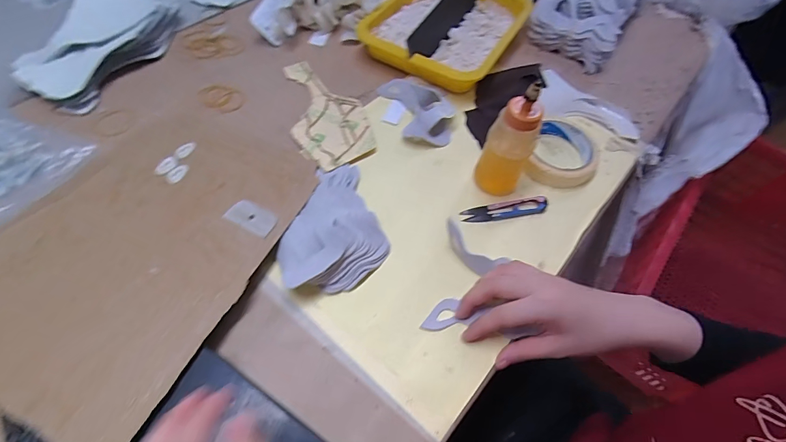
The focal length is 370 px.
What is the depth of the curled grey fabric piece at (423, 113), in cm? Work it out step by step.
Edges: (378, 88), (448, 144)
Real size ≈ 11.7 cm
Size in pixels = √((448 - 378)² + (144 - 88)²) = 90 px
Distance from the camera = focal length × real size / size in pixels = 370 × 11.7 / 90 = 48.1 cm
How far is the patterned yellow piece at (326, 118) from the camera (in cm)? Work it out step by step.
Edges: (302, 61), (337, 167)
Real size ≈ 14.9 cm
Size in pixels = √((337 - 302)² + (167 - 61)²) = 112 px
Distance from the camera = focal length × real size / size in pixels = 370 × 14.9 / 112 = 49.2 cm
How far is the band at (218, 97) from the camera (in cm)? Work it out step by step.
Edges: (198, 92), (243, 104)
Real size ≈ 6.2 cm
Size in pixels = √((243 - 198)² + (104 - 92)²) = 47 px
Distance from the camera = focal length × real size / size in pixels = 370 × 6.2 / 47 = 48.8 cm
